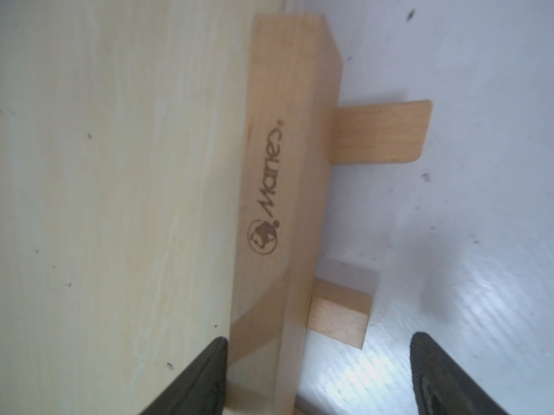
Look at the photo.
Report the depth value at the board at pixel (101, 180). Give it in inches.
Roughly 6.7 in from the viewpoint.
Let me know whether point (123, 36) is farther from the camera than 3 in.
yes
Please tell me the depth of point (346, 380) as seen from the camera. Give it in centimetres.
Roughly 11.2 cm.
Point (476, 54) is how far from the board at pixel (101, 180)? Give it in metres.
Roughly 0.217 m.
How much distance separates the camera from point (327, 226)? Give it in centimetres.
Looks like 11.0 cm.
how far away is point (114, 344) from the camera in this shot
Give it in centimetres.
18.0 cm.
